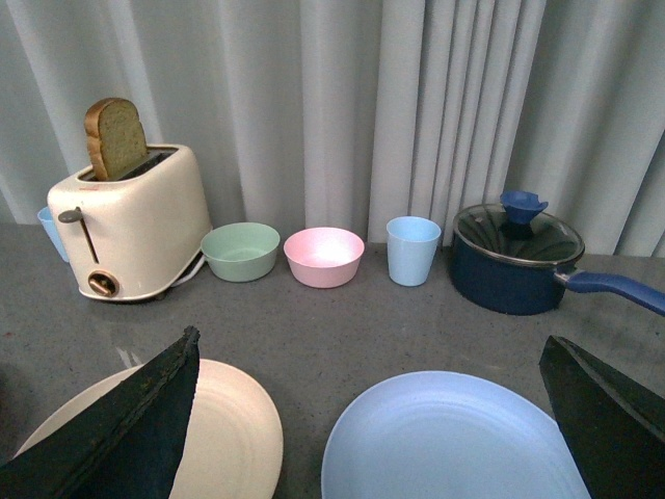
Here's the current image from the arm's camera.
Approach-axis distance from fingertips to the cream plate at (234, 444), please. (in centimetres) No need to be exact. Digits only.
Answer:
16
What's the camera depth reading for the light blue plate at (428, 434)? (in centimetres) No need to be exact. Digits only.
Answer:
39
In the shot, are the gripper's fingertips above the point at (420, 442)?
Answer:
yes
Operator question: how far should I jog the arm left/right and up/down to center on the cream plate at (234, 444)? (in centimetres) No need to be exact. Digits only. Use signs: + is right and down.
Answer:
-10, 26
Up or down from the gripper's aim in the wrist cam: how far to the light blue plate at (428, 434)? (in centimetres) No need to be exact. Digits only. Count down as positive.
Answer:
27
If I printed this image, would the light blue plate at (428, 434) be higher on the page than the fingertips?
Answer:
no
